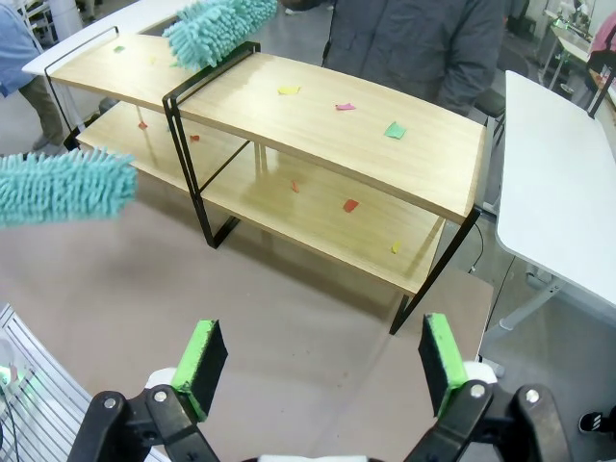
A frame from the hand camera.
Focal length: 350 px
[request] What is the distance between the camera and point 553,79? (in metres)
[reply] 2.62
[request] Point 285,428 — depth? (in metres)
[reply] 0.51
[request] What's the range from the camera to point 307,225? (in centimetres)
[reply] 55
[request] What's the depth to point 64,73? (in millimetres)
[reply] 519
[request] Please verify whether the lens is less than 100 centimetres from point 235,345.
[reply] Yes
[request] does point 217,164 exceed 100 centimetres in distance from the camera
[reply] No
